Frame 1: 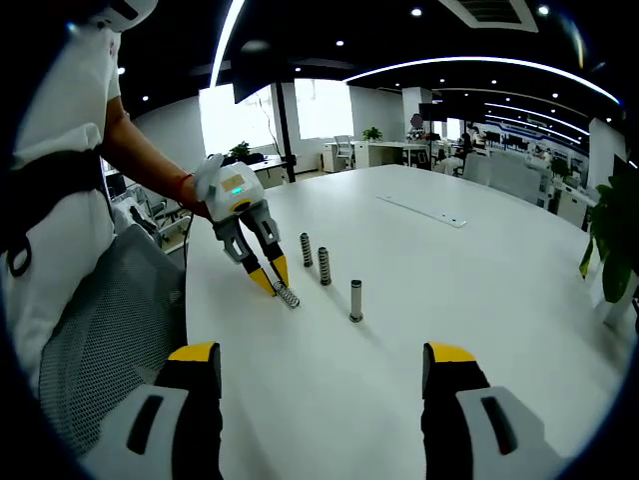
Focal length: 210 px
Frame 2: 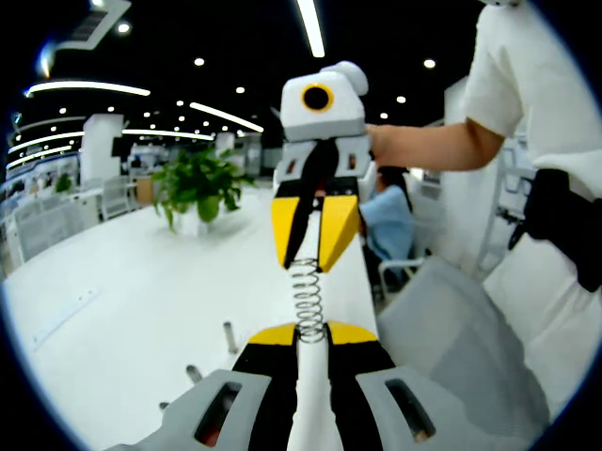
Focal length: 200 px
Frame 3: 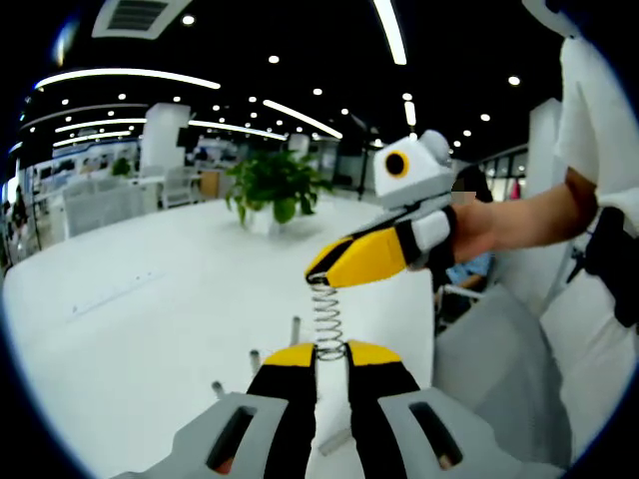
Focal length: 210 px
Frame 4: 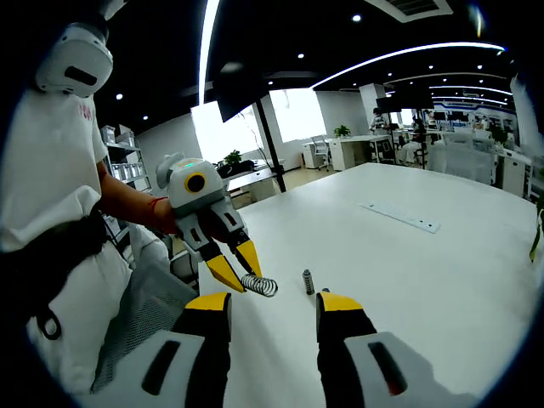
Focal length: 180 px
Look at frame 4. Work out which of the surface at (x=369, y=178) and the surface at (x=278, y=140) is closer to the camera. The surface at (x=369, y=178).
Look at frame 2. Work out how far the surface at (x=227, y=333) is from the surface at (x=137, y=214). 983 millimeters.
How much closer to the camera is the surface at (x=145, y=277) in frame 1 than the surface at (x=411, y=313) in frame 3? 149 millimeters.
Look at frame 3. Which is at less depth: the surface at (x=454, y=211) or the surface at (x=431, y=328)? The surface at (x=454, y=211).
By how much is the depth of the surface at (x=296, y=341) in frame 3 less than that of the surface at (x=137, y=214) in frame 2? 479 millimeters.
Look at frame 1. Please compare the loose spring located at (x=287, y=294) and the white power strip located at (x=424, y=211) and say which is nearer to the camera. The loose spring.
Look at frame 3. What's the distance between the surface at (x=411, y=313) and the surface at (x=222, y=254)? 497 millimeters.
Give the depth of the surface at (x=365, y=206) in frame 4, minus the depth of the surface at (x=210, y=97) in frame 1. -2577 millimeters.
